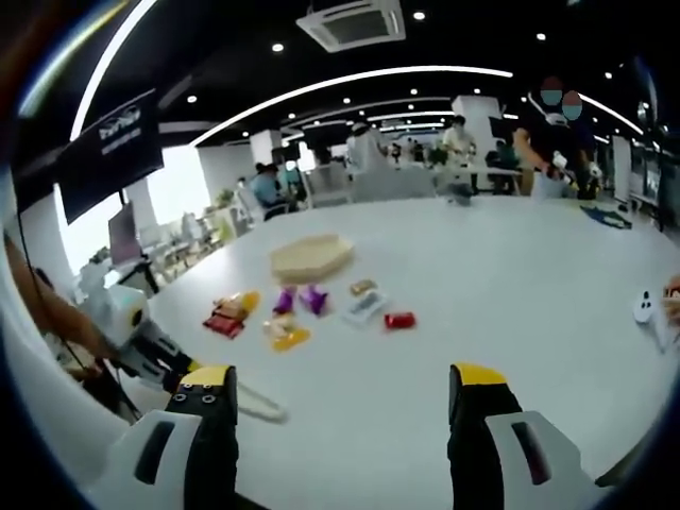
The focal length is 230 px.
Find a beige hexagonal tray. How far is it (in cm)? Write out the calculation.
Position in the image: (305, 260)
Edges: (271, 264), (352, 254)
Size in the image = √((352 - 271)² + (264 - 254)²) = 82 px
Real size ≈ 20.0 cm
Distance = focal length × real size / size in the image = 230 × 20.0 / 82 = 56.1 cm
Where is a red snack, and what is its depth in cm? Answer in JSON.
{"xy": [395, 321], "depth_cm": 28.9}
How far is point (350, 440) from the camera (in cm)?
15.8
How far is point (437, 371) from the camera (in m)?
0.21
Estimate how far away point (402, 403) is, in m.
0.19
